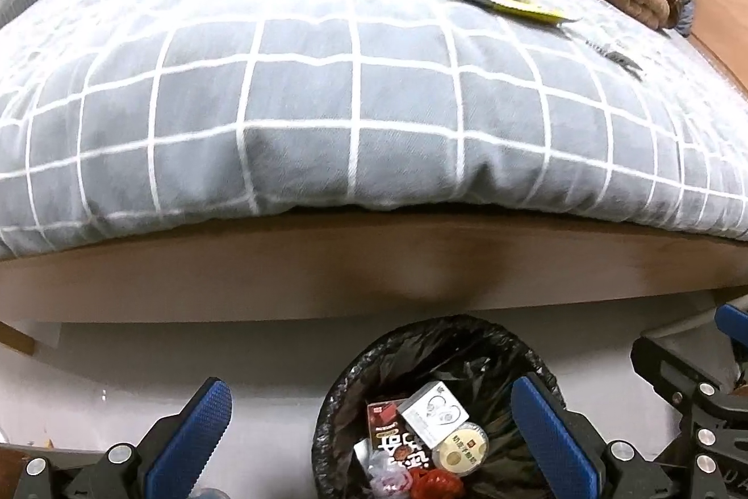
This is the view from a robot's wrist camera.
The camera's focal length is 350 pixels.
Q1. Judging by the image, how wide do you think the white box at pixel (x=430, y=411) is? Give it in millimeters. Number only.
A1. 72

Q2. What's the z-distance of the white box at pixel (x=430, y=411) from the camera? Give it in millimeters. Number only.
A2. 450

